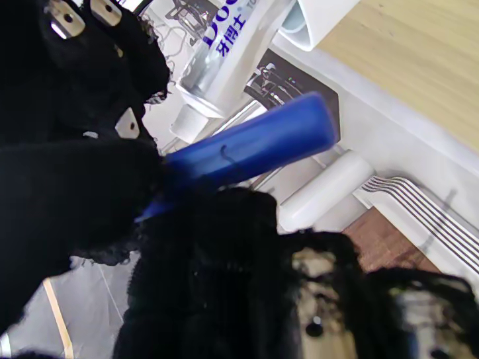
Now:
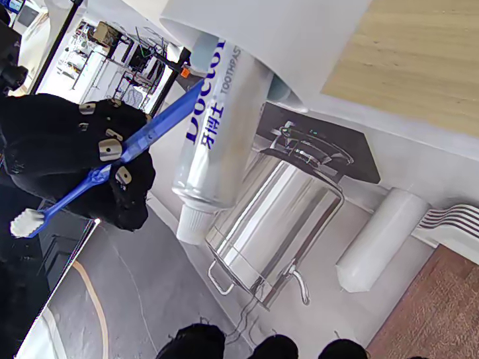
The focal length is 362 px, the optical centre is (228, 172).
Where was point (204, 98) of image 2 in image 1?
[229, 6]
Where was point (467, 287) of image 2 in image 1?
[383, 245]
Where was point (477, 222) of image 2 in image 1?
[409, 195]
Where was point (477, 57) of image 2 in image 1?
[462, 47]
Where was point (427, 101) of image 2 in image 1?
[405, 77]
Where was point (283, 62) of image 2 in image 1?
out of view
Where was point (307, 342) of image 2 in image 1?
hidden
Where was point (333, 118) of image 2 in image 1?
[314, 71]
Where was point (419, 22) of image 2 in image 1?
out of view
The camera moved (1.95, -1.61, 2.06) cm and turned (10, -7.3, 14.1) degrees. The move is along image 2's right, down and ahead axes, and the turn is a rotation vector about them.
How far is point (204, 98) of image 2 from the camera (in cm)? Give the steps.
Same point in image 1: (229, 6)
Lens distortion: small
Without the rotation = (229, 6) rotated by (-10, 7.3, -14.1) degrees = (243, 76)
Disparity in x = 243 - 204 = 39 px
Pixels from centre = 243 - 228 = 15 px
Depth = (focal length × move right - pixels from centre × move ahead) / disparity = (362 × 1.95 - 15 × 2.06) / 39 = (705.9 - 30.9) / 39 = 675 / 39 = 17.3 cm
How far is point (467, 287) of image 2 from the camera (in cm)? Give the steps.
Same point in image 1: (383, 245)
Lens distortion: small
Without the rotation = (383, 245) rotated by (-10, 7.3, -14.1) degrees = (473, 269)
Disparity in y = 269 - 287 = -18 px
Pixels from centre = 269 - 172 = 97 px
Depth = (focal length × move down - pixels from centre × move ahead) / disparity = (362 × (-1.61) - 97 × 2.06) / (-18) = (-582.82 - 199.82) / (-18) = -782.64 / (-18) = 43.5 cm
